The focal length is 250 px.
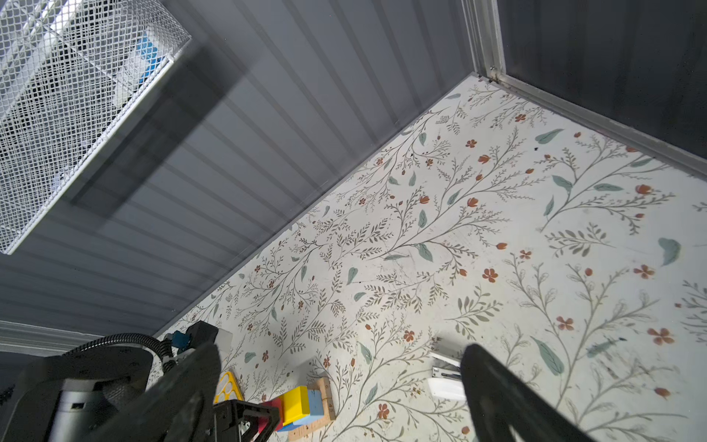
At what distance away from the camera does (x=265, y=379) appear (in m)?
0.435

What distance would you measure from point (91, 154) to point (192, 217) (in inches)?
10.42

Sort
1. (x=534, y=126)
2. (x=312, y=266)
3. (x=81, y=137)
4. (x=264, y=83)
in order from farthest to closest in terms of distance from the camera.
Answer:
(x=312, y=266) → (x=264, y=83) → (x=534, y=126) → (x=81, y=137)

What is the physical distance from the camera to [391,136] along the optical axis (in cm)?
56.8

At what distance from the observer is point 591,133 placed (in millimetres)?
320

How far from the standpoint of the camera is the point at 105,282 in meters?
0.602

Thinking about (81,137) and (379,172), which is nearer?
(81,137)

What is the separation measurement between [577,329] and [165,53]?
510 millimetres

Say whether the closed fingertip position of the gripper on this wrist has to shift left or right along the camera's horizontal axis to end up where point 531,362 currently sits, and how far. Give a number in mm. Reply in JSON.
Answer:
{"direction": "right", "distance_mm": 198}

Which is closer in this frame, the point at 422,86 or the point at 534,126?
the point at 534,126

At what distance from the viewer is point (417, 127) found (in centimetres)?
50.8

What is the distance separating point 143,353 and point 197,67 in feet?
1.234

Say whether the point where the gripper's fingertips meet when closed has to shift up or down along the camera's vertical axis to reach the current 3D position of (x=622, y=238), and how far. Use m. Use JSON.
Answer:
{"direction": "up", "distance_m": 0.028}

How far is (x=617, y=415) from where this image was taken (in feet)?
0.692

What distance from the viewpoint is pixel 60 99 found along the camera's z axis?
1.063ft

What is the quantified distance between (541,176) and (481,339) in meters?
0.218

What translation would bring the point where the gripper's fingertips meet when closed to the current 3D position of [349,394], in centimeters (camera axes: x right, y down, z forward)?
(1.3, 18.2, 24.9)

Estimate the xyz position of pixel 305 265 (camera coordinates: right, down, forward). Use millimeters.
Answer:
(-74, 97, 511)

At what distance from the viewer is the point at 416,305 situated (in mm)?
348

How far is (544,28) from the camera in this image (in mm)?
361

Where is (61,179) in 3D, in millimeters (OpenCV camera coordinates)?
(-359, -43, 317)

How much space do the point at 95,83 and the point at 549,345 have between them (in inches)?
23.73

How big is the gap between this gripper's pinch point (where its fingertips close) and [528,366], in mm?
270

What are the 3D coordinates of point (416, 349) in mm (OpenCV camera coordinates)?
(98, 164, 322)

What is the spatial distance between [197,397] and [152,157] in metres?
0.503

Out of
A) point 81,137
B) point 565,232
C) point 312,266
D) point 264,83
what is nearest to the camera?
point 565,232

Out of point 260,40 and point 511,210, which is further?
point 260,40
